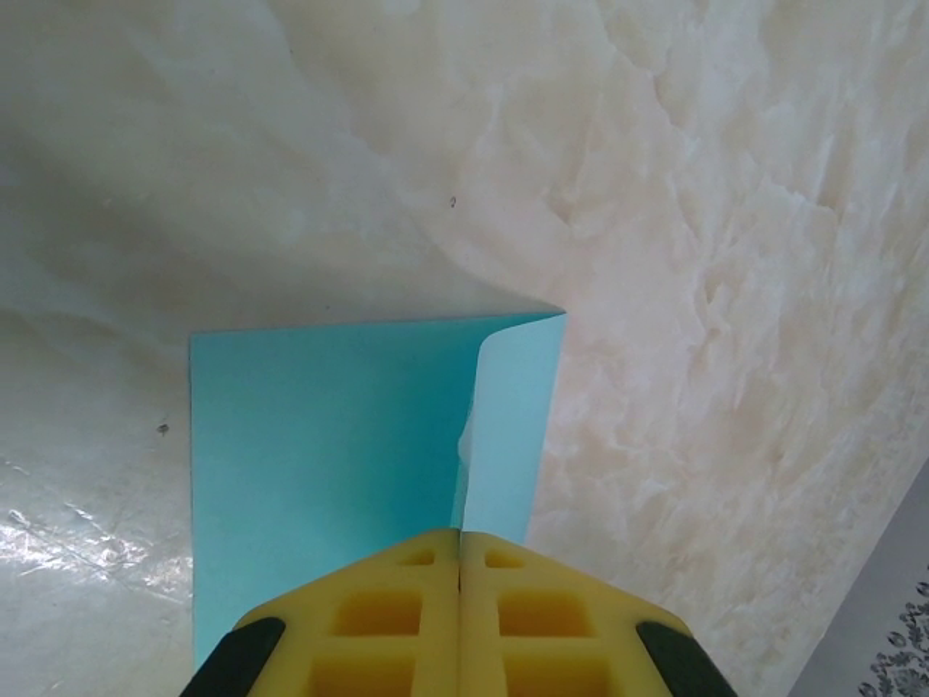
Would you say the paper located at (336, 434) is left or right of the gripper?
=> Left
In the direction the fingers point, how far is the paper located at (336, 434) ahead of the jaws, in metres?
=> About 0.036 m
